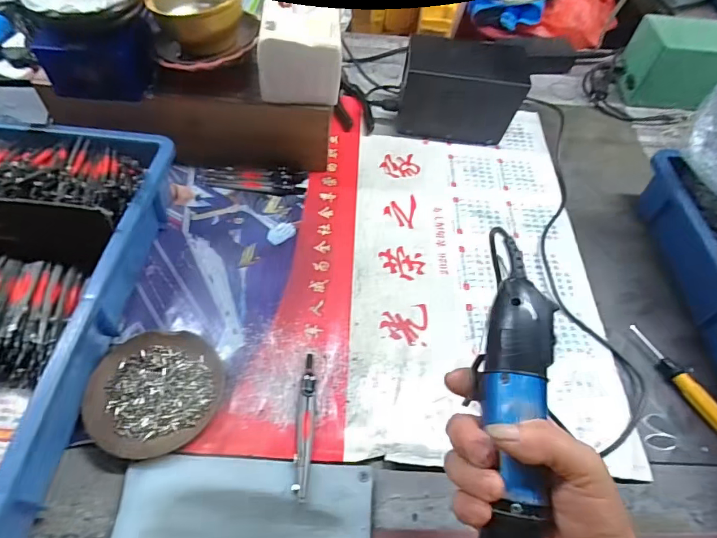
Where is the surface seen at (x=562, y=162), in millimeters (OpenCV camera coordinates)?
(300, -157, 662)

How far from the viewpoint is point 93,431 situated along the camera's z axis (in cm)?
37.6

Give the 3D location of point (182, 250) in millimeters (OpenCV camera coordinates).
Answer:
(-200, -21, 511)

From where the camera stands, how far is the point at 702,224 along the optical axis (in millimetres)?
491

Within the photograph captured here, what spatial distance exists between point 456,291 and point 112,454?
1.196 ft

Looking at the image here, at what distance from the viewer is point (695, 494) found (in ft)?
1.310

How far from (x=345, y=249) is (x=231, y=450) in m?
0.249

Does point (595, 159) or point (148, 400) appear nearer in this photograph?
point (148, 400)

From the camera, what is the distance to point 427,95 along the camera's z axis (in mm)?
610

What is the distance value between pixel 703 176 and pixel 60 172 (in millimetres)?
655

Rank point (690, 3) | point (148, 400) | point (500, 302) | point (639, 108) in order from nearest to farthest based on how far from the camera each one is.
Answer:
point (500, 302), point (148, 400), point (639, 108), point (690, 3)

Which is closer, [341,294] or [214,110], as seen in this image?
[341,294]

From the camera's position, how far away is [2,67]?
24.96 inches

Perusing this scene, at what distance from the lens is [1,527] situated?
11.45 inches

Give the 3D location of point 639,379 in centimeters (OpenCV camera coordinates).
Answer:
(28.6, 11.3, 46.1)

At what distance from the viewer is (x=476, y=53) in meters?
0.602

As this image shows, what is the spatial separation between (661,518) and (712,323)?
0.695 ft

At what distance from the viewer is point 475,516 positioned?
0.827ft

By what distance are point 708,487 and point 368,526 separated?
1.003 ft

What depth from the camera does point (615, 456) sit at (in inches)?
16.32

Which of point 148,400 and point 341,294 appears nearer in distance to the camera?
point 148,400

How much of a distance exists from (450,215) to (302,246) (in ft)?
0.637

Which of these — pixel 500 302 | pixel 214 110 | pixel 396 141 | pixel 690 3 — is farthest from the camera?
pixel 690 3
